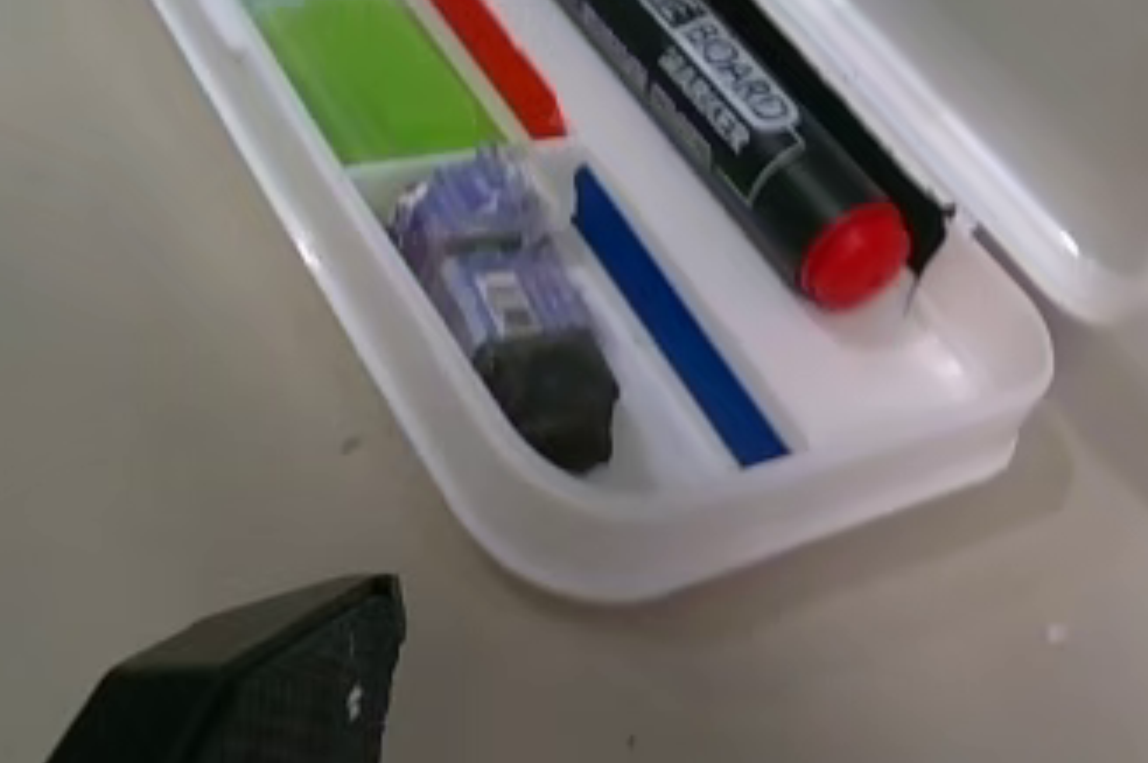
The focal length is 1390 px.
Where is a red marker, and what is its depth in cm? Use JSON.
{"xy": [806, 204], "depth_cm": 20.0}
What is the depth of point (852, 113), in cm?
21.2
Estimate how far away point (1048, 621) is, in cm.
18.6
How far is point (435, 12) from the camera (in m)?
0.208
